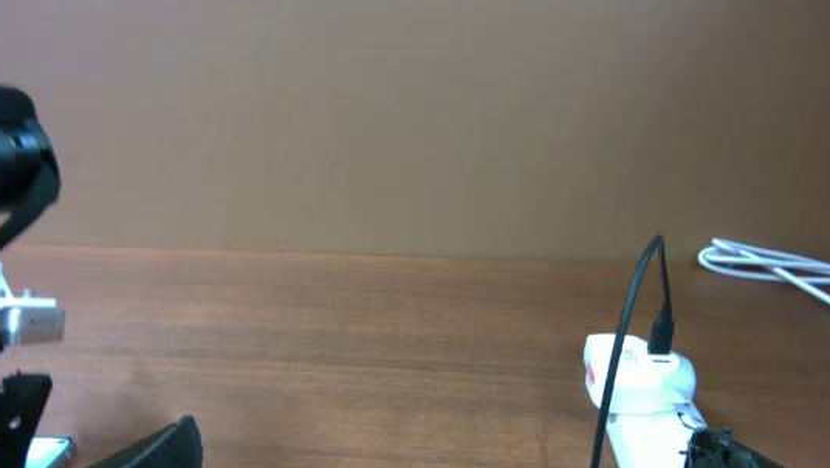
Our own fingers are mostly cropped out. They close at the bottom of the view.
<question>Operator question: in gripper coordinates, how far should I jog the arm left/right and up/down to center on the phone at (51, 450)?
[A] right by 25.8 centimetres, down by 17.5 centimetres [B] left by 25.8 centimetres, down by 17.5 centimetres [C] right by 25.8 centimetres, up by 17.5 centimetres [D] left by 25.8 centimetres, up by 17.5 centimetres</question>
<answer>B</answer>
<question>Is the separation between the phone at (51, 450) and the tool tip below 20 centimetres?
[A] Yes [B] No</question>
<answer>B</answer>
